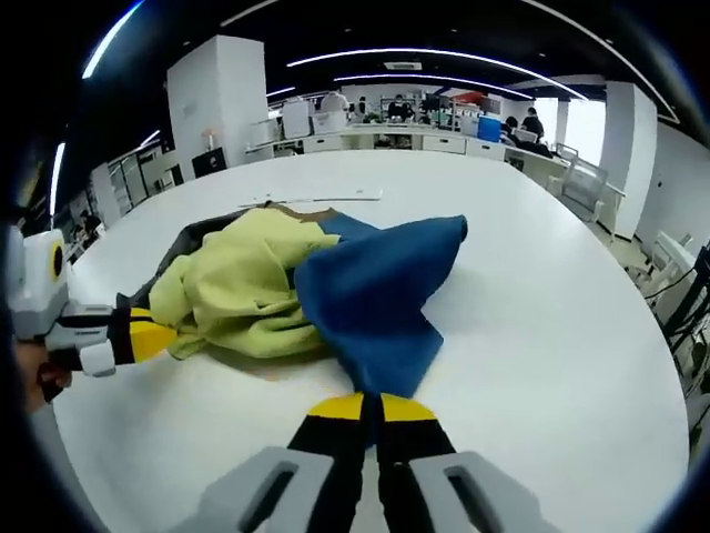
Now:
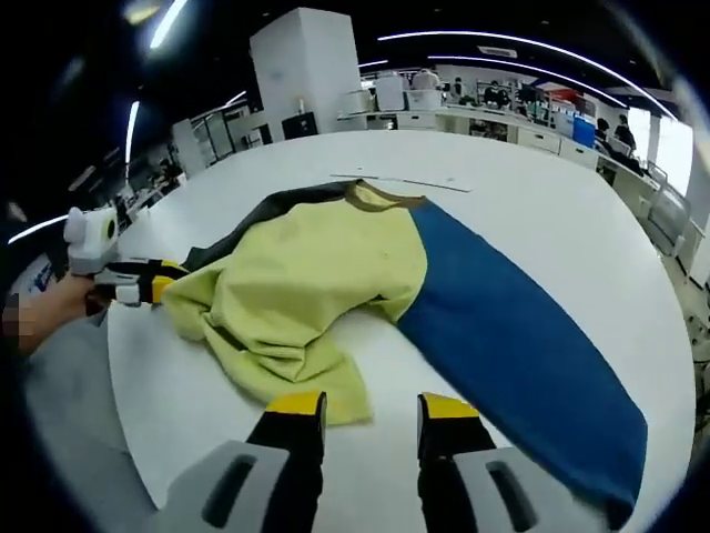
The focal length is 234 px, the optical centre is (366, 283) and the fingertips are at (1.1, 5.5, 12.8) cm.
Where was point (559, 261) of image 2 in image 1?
[482, 243]
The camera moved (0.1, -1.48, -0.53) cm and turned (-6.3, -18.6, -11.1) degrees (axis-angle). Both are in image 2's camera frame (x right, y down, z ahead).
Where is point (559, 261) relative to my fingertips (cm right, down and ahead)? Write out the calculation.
Same point in image 1: (482, 243)
Lens distortion: too large to triangulate
Estimated depth ≈ 20.5 cm
Right of the camera ≈ 22.7 cm
Down from the camera ≈ -2.6 cm
From the fingertips = (right, down, depth) - fingertips = (22.7, -2.6, 20.5) - (1.1, 5.5, 12.8) = (21.6, -8.1, 7.7) cm
Between the fingers? no
